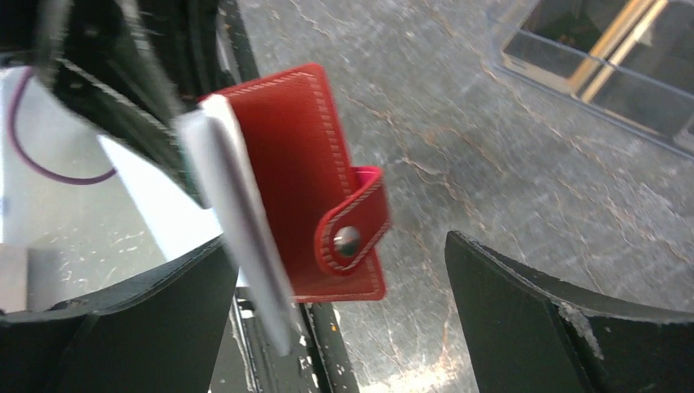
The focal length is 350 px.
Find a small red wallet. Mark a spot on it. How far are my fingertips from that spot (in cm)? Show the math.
Where the fingertips would meet: pixel (342, 238), depth ~ 14.9 cm
Small red wallet: pixel (324, 194), depth ~ 14.2 cm
Forward = object depth - fingertip depth = 14.2 - 14.9 = -0.7 cm
Right of the fingertips ~ -0.7 cm
Down from the fingertips ~ -1.8 cm
Straight-line distance = sqrt(forward**2 + right**2 + down**2) = sqrt((-0.7)**2 + (-0.7)**2 + (-1.8)**2) = 2.1 cm
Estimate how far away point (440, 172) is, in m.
0.292
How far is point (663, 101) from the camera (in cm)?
23.2
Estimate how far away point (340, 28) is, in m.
0.364
